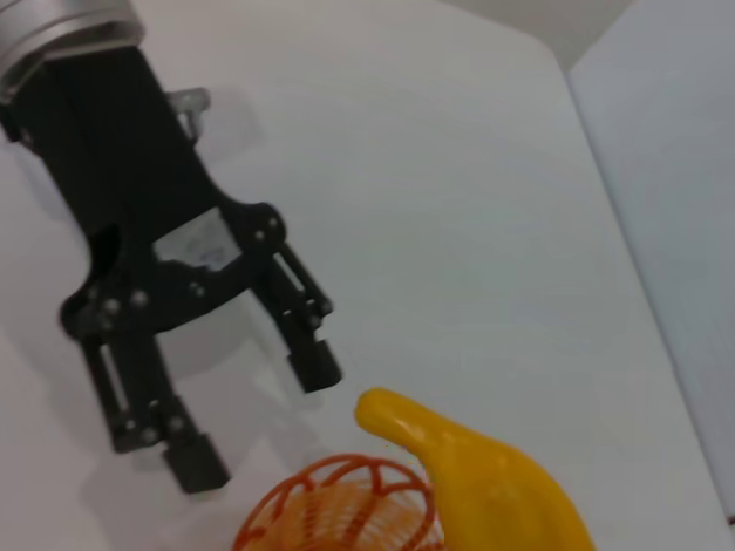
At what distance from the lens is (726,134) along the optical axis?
1.616 feet

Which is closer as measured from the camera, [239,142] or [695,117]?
[239,142]

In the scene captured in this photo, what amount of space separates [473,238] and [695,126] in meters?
0.19

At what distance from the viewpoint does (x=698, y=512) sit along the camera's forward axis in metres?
0.43

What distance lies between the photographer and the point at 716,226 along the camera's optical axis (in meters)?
0.49

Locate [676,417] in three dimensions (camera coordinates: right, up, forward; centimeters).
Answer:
(20.2, -9.3, 46.4)

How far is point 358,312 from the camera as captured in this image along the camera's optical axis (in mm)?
393

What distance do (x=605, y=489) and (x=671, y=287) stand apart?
0.18m

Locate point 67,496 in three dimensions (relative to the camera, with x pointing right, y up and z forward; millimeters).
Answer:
(-116, -86, 279)

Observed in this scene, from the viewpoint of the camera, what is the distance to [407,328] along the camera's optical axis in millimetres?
402

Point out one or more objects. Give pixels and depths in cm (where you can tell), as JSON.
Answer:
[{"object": "banana", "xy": [499, 489]}, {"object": "basket", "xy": [347, 510], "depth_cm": 29.9}]

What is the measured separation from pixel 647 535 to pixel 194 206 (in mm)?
315

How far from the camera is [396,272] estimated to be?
421mm

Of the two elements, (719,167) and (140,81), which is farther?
(719,167)

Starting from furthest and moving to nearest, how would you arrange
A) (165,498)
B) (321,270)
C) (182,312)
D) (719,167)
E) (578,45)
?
(578,45)
(719,167)
(321,270)
(165,498)
(182,312)

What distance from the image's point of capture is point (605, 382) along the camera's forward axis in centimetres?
45.2

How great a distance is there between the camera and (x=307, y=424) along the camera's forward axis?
34.1 centimetres

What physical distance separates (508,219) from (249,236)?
0.28 meters
